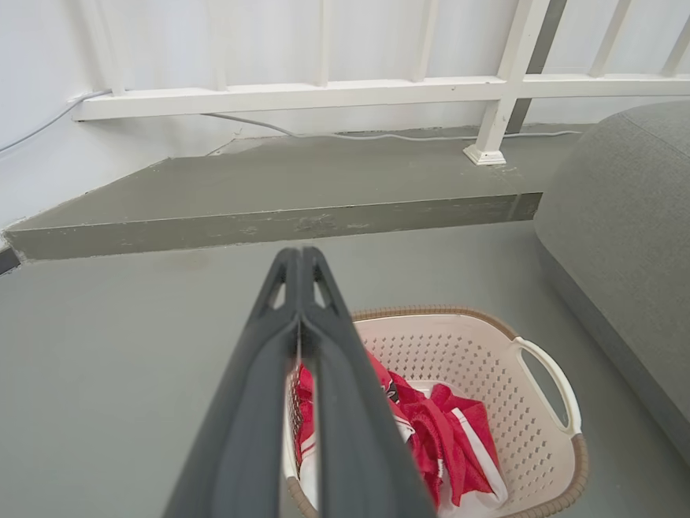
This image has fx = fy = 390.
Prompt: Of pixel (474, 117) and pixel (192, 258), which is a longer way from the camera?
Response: pixel (474, 117)

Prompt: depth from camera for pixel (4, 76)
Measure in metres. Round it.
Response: 0.51 m

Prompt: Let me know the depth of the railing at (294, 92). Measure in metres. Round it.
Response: 0.72 m

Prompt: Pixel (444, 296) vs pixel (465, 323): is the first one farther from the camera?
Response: yes

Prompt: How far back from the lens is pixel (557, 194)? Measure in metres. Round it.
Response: 0.64 m

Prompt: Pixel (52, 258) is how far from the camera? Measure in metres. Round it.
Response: 0.68 m

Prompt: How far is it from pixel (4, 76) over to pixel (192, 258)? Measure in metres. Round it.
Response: 0.43 m

